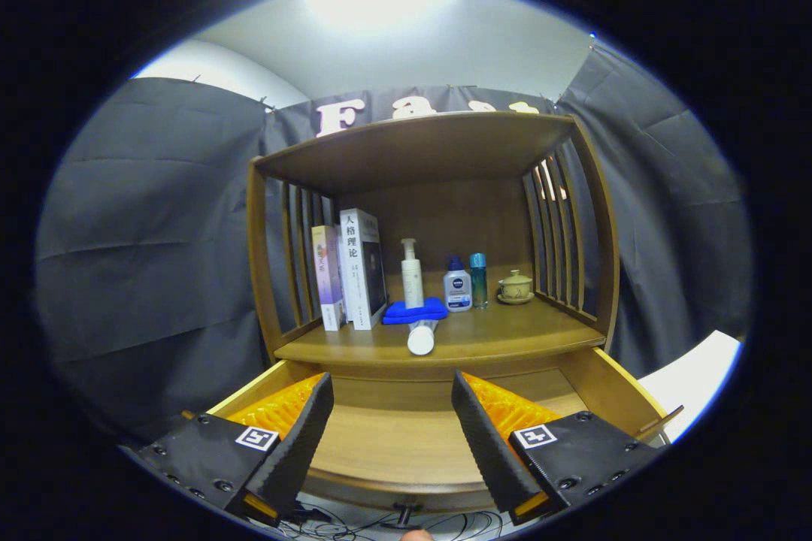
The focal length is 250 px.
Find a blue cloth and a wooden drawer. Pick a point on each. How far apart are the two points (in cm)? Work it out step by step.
Blue cloth: at (398, 316), depth ≈ 48.7 cm
Wooden drawer: at (392, 459), depth ≈ 22.9 cm
Offset across the image ≈ 17.4 cm
Depth offset = 48.7 − 22.9 = 25.8 cm
Distance = √(offset across the image² + depth offset²) = √(17.4² + 25.8²) = 31.1 cm
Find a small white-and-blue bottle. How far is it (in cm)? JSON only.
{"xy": [455, 279], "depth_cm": 51.1}
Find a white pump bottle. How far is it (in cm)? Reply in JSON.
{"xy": [411, 264], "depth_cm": 53.1}
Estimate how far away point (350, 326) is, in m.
0.493
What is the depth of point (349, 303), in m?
0.513
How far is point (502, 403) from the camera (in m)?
0.099
